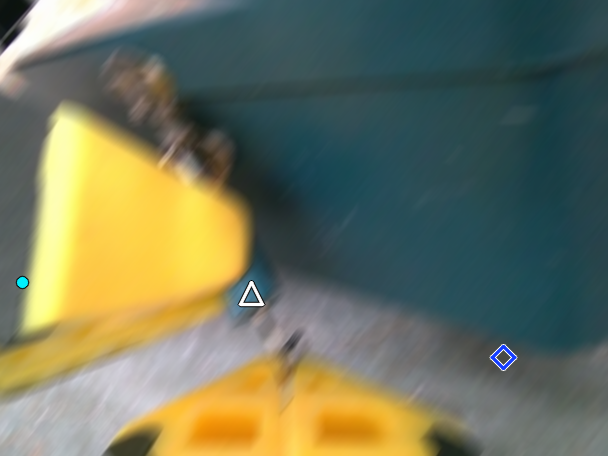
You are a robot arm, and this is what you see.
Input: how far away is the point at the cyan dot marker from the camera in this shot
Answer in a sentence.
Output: The range from the camera to the point at the cyan dot marker is 6.2 cm.
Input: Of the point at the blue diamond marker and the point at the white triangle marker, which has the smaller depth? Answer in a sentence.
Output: Comparing how far the point at the blue diamond marker and the point at the white triangle marker are from the camera, the nearer is the point at the white triangle marker.
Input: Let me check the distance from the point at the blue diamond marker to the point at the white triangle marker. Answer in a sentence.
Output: Measured in 3D, the distance from the point at the blue diamond marker to the point at the white triangle marker is 8.2 cm.
